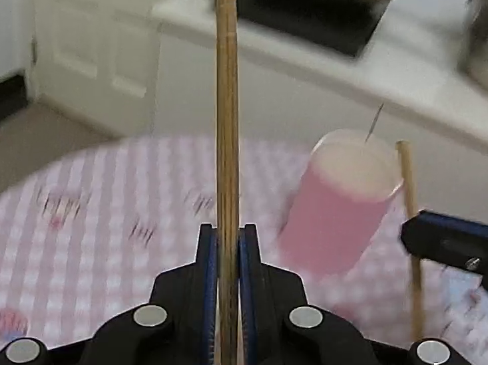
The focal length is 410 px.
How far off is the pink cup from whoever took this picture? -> ~0.310m
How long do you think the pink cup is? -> ~0.132m
